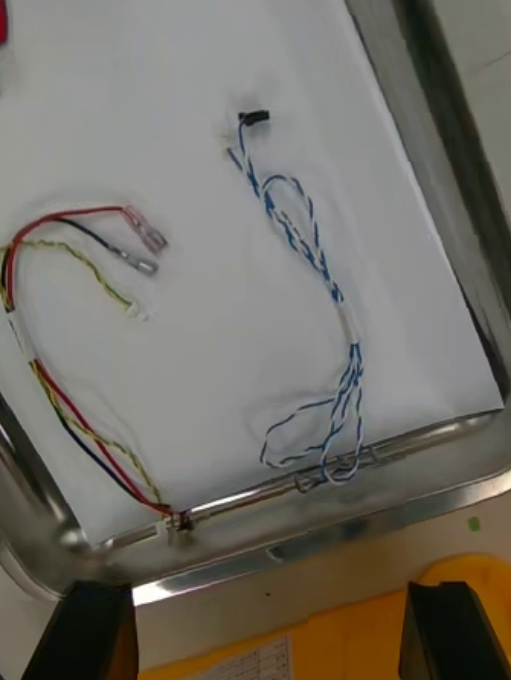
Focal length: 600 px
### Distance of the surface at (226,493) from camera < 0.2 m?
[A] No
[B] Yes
[A]

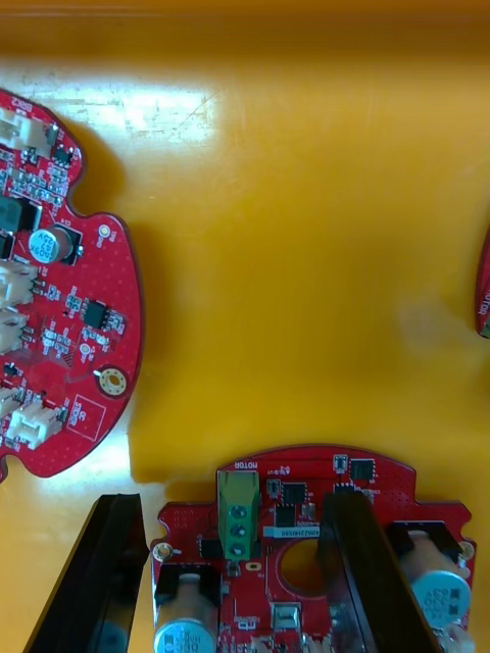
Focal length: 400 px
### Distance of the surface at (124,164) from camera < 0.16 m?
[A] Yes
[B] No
[A]

